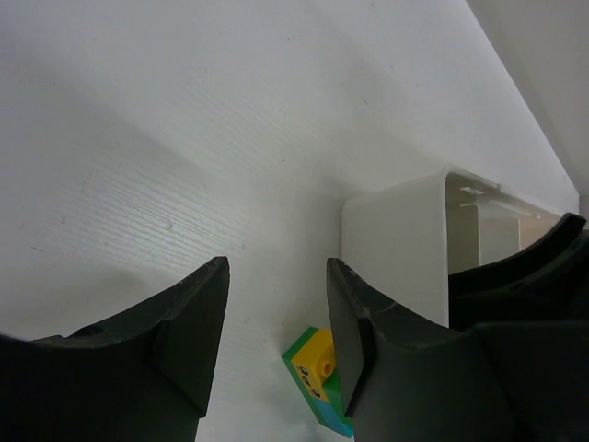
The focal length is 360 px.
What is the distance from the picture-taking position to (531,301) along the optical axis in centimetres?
18.5

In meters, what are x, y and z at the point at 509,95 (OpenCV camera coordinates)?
(0.332, -0.204, 0.556)

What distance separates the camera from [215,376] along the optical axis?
20.5 centimetres

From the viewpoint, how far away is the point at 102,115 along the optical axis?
17.9 centimetres

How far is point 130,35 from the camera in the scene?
0.190 meters

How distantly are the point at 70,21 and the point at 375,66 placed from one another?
0.245 meters

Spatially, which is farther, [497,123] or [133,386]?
[497,123]

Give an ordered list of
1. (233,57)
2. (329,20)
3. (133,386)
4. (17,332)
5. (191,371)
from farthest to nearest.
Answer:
(329,20), (233,57), (17,332), (191,371), (133,386)

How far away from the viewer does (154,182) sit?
19.2 cm

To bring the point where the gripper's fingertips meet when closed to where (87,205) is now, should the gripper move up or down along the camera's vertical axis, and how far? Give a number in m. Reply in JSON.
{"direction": "up", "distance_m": 0.026}

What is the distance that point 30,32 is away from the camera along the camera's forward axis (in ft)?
0.533

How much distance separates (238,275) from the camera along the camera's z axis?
22.1 cm

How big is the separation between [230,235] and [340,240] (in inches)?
3.78

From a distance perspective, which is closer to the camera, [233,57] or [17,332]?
[17,332]

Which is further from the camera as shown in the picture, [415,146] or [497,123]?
[497,123]

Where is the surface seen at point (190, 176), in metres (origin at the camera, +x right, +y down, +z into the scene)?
(-0.061, -0.028, 0.206)

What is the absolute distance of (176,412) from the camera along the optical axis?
0.083 metres

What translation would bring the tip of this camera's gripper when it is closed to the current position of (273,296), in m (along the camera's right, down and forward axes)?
(-0.009, 0.030, 0.086)

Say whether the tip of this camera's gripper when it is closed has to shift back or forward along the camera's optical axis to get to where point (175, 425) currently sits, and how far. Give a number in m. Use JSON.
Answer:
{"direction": "back", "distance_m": 0.066}

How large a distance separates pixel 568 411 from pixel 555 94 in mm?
759

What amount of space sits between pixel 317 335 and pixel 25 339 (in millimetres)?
158

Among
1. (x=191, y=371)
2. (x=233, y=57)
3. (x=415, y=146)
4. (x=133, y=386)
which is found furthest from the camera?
(x=415, y=146)

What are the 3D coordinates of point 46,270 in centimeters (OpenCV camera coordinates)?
(-11.1, 2.0, 15.8)

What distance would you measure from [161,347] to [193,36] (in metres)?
0.201

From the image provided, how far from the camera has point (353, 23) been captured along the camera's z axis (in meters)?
0.316

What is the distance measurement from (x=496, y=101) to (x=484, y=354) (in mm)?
586

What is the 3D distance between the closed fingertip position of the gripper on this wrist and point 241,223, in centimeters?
8.2
